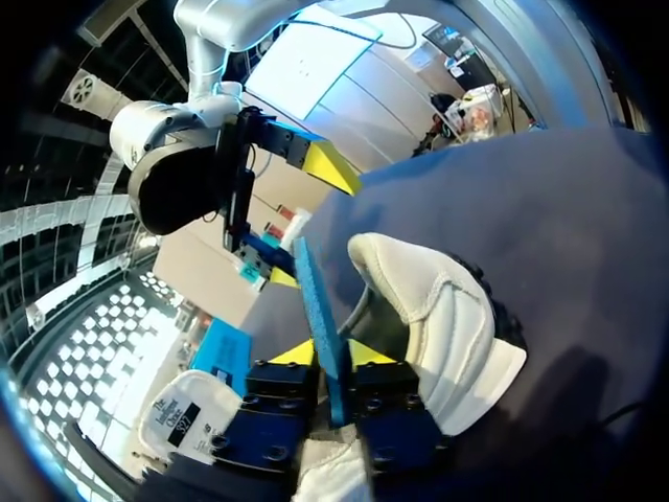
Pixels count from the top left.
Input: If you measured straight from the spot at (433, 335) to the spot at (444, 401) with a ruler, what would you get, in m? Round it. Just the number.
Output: 0.04
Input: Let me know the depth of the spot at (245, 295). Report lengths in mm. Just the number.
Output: 2378
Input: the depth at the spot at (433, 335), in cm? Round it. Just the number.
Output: 8
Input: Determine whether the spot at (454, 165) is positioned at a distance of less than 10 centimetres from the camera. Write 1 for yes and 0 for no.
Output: 0
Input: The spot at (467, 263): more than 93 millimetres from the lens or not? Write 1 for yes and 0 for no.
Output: 1
